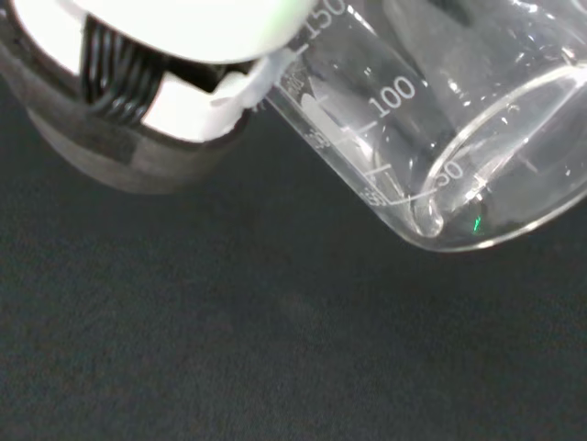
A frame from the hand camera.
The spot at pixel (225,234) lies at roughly 0.25 meters from the camera.
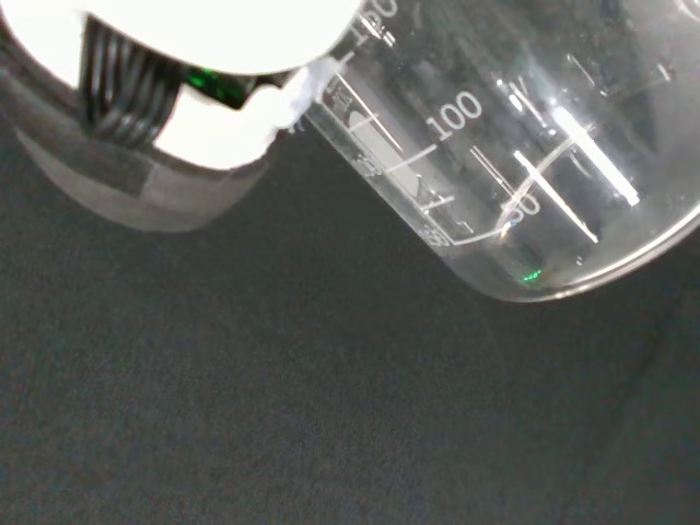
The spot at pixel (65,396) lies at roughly 0.25 meters from the camera.
